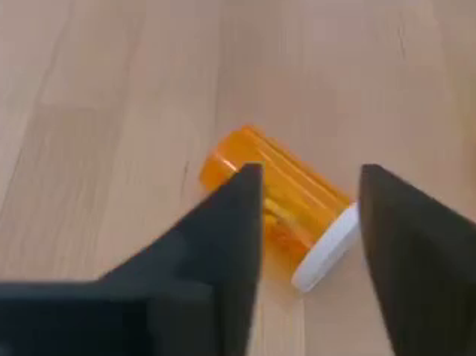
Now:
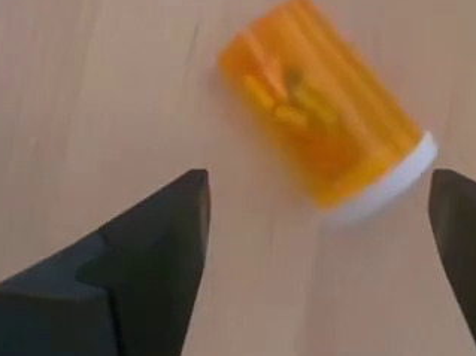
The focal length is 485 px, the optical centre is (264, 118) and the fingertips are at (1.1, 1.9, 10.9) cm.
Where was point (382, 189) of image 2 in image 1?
[327, 240]
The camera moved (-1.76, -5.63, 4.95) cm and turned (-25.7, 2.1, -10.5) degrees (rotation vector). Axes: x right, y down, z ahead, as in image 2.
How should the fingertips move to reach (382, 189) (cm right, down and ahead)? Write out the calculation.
Same point in image 1: (327, 240)
Lens distortion: small
Without the rotation = (327, 240) rotated by (25.7, -2.1, 10.5) degrees = (305, 28)
Parallax in y = 28 - 189 = -161 px
Pixels from centre = 28 - 118 = -90 px
Depth = (focal length * move down - pixels from centre * move ahead) / parallax = (485 * (-5.63) - (-90) * 4.95) / (-161) = (-2730.55 - (-445.5)) / (-161) = -2285.05 / (-161) = 14.2 cm
Right of the camera = (x - centre x) * depth / focal length = (382 - 264) * 14.2 / 485 = 3.5 cm
Down from the camera = (y - centre y) * depth / focal length = (189 - 118) * 14.2 / 485 = 2.1 cm
From the fingertips = (right, down, depth) - fingertips = (3.5, 2.1, 14.2) - (1.1, 1.9, 10.9) = (2.4, 0.2, 3.3) cm
Between the fingers? no
